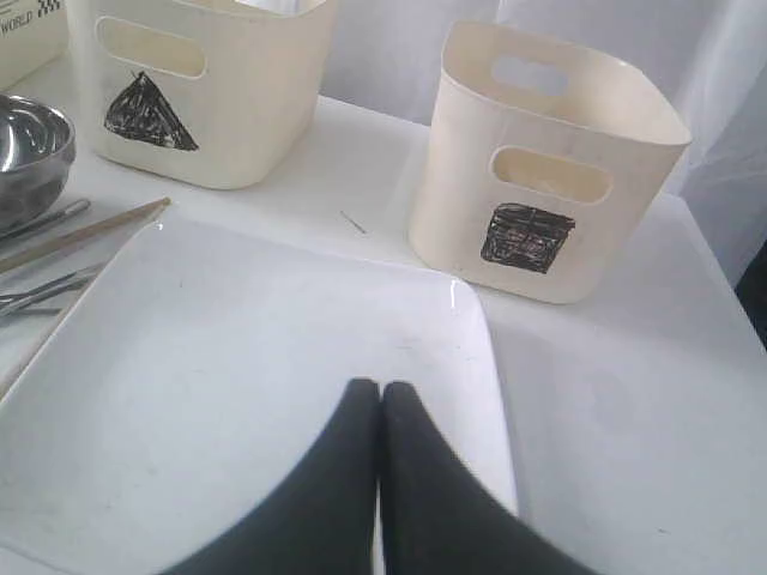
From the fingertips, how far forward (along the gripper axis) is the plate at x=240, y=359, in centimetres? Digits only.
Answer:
14.9
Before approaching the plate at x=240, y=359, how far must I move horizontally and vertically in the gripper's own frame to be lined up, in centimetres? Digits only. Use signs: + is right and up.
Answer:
-6.6, -7.0
